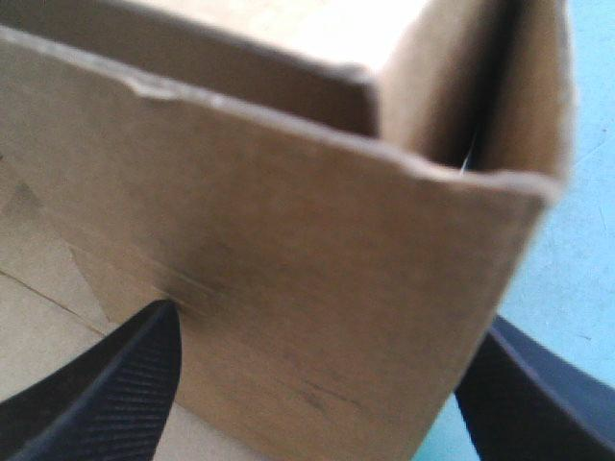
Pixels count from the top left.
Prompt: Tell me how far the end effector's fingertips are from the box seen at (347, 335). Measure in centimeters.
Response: About 2.9 centimeters

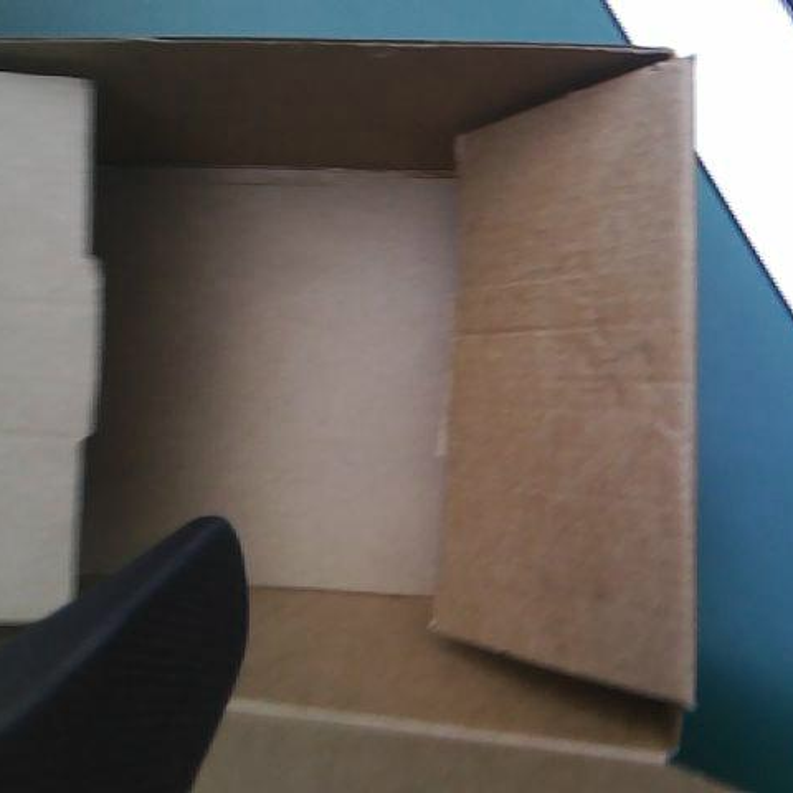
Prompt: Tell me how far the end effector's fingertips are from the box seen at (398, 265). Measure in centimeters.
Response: About 23.9 centimeters

